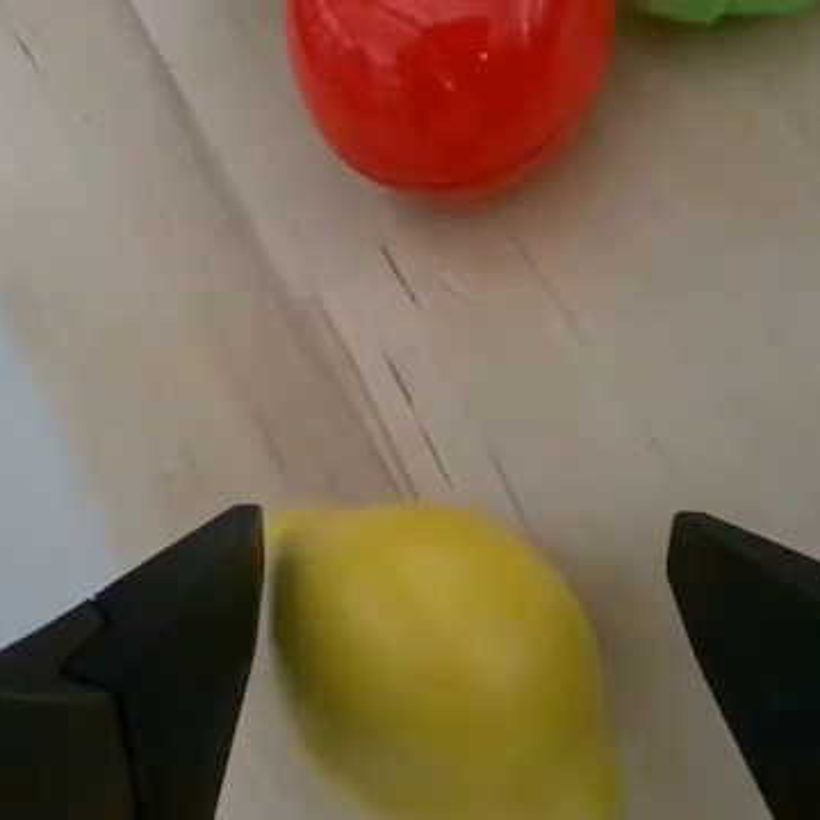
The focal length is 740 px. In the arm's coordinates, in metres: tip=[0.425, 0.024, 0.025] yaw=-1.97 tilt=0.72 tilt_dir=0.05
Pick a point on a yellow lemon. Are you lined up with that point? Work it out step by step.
Yellow lemon: at (443, 663)
Going straight down, the gripper lands at: (460, 539)
Gap right in the picture: about 0.000 m
Gap up in the picture: about -0.017 m
Picture right, in the arm's axes = (cos(yaw), sin(yaw)) = (cos(-1.97), sin(-1.97)) = (-0.389, -0.921)
Picture up, in the arm's axes = (-sin(yaw), cos(yaw)) = (0.921, -0.389)
Move = gap right * picture right + gap up * picture up = 0.000 * (-0.389, -0.921) + (-0.017) * (0.921, -0.389) = (-0.016, 0.007) m
Goal = tip + move = (0.425, 0.024) + (-0.016, 0.007) = (0.409, 0.031) m
Distance to move = sqrt((-0.016)^2 + 0.007^2) = 0.017 m
Lined up (within 0.02 m)? 0.017 < 0.02, so yes
